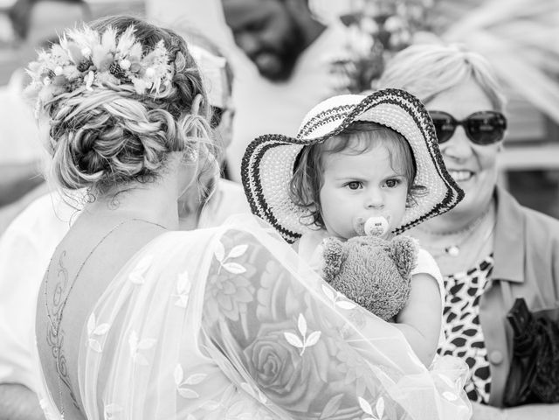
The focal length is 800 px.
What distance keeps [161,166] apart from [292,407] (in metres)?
0.61

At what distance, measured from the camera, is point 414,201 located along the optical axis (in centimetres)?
238

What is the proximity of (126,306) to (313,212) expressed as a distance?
801 millimetres

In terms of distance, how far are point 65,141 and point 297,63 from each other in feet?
11.0

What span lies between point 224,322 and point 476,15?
404 cm

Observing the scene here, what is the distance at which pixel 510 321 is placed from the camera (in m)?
2.72

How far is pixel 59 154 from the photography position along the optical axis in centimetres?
179

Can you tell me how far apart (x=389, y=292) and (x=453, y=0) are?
363 centimetres

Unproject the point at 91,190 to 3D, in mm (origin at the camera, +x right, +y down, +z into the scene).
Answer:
(-442, -46, 1872)

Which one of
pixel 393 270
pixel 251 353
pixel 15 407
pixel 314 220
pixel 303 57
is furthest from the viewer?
pixel 303 57

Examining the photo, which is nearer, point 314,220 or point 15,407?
point 314,220

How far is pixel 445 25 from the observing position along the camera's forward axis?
502 centimetres

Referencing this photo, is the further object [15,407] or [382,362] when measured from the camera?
[15,407]

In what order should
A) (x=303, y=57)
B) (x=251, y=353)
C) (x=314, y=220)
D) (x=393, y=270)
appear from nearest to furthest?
(x=251, y=353) < (x=393, y=270) < (x=314, y=220) < (x=303, y=57)

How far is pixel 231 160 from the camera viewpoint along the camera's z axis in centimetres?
502

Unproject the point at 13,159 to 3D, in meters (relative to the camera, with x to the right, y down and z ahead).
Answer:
(-1.93, -0.36, 5.77)

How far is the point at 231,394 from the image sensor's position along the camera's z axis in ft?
5.56

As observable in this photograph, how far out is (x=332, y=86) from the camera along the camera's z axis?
459 centimetres

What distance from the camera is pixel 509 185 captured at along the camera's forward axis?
5.57 metres

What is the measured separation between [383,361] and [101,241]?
0.68 m

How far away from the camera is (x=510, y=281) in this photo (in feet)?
9.38

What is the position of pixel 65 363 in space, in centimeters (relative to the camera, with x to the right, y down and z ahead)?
(-49, 35, 183)

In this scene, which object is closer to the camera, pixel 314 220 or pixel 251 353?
pixel 251 353
